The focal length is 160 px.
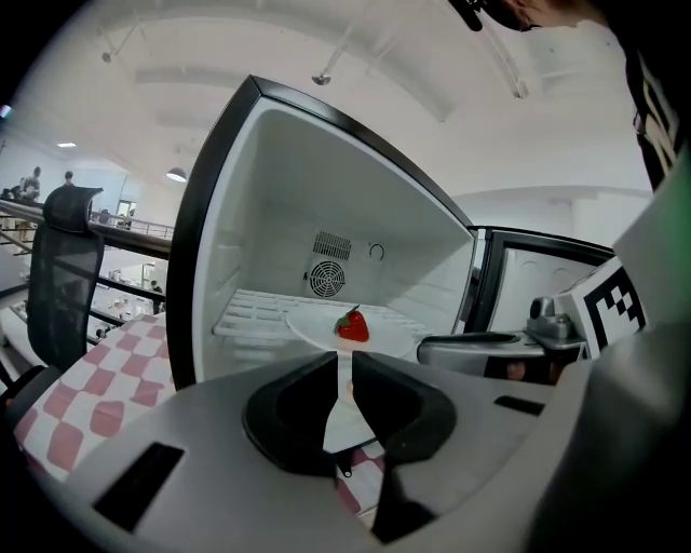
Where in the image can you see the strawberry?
(353, 323)

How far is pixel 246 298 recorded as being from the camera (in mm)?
221

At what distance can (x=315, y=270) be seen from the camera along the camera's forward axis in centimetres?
33.2

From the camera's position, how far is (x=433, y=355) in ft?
0.46

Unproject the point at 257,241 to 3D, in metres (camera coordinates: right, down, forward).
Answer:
(-0.161, -0.062, 0.278)

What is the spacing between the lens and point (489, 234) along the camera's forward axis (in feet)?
0.76

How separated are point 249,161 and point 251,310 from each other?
0.16m

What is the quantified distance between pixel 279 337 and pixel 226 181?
0.14 m

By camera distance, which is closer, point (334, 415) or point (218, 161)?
point (218, 161)

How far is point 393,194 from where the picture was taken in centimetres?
19.3

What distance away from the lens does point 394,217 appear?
264 mm

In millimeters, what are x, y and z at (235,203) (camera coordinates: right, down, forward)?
(-91, -60, 116)

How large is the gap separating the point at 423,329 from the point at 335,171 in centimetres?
30.9

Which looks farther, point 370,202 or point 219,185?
point 370,202

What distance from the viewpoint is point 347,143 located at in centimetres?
12.1

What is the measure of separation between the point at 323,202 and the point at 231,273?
18.4cm

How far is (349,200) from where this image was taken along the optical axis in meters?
0.24

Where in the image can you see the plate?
[319, 321]

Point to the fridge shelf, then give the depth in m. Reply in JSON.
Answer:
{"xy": [254, 312], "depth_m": 0.183}
